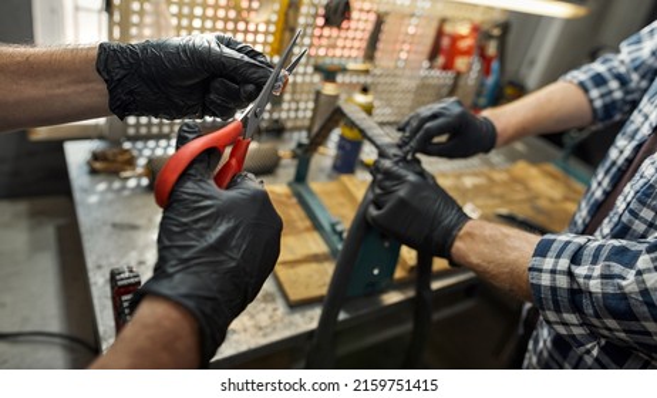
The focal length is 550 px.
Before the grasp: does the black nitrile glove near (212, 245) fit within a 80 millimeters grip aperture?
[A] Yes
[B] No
B
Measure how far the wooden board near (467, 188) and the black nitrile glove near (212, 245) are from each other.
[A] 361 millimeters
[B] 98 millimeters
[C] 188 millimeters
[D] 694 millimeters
D
